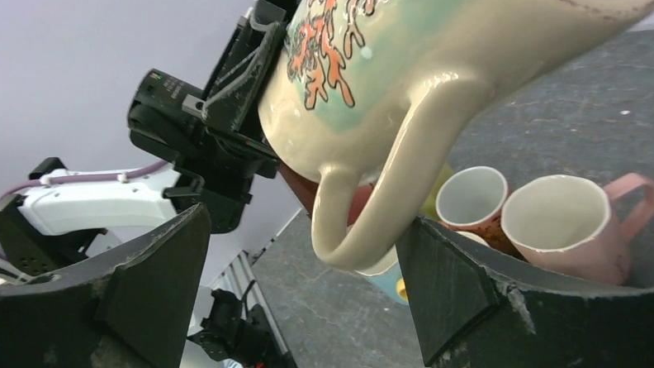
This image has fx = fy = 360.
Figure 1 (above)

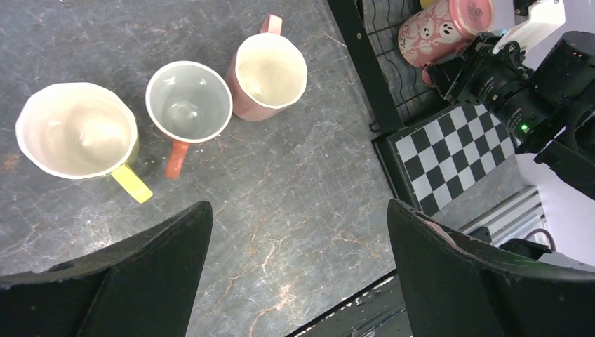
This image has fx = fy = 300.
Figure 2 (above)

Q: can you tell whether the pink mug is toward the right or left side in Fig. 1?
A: right
